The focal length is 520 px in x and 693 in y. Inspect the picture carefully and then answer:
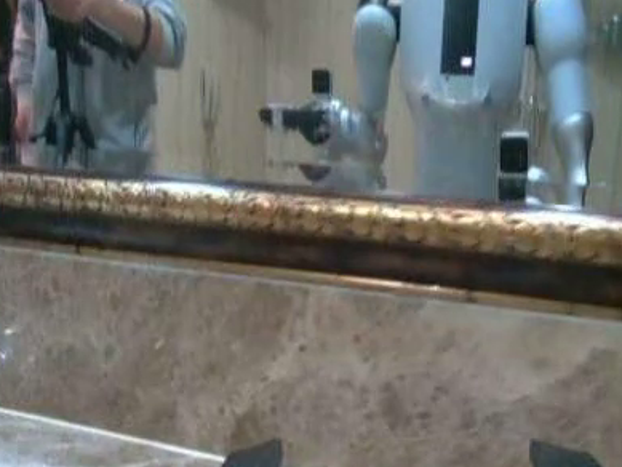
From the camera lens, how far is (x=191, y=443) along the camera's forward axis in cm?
46.9

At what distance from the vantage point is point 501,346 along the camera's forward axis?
1.200 feet

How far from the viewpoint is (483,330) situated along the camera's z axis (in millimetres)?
370

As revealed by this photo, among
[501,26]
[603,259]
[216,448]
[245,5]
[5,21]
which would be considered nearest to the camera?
[603,259]

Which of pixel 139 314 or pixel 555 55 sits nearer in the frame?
pixel 139 314

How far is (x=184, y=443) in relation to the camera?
0.47 metres

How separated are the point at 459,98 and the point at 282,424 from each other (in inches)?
32.98

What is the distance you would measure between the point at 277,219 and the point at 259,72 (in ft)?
8.76

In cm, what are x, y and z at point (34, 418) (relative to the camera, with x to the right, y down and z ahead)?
(-26.2, 13.4, 52.7)

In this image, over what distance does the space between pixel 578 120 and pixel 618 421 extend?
33.61 inches

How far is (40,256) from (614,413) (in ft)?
1.62

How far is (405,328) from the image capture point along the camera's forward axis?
391 millimetres

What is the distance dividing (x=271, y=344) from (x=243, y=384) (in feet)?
0.12

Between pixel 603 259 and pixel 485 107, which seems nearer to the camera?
pixel 603 259

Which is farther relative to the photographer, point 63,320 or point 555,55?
point 555,55

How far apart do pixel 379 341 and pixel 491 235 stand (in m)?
0.11

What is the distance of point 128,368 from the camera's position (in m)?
0.48

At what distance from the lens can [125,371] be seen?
486mm

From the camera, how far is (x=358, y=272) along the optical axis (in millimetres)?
402

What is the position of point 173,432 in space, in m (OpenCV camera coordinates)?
(-0.120, 0.134, 0.474)

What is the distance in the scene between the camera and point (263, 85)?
3.02 m

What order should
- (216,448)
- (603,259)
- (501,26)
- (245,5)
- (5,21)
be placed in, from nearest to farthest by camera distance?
(603,259) < (216,448) < (501,26) < (5,21) < (245,5)

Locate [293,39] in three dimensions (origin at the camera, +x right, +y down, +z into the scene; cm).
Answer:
(-8.3, -79.0, 295.8)
